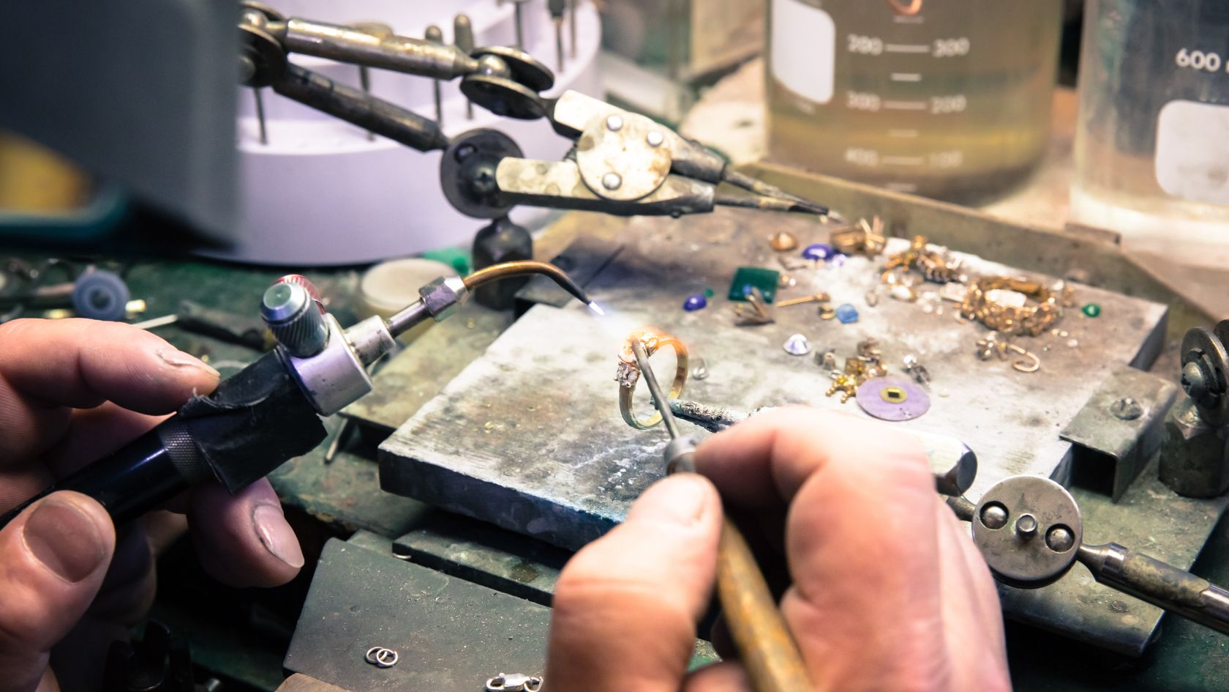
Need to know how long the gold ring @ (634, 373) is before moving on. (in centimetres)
2.4

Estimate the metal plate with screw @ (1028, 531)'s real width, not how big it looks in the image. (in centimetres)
2.5

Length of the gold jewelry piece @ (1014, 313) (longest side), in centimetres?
2.9

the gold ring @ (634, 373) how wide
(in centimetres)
1.7

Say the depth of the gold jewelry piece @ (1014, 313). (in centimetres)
51.5

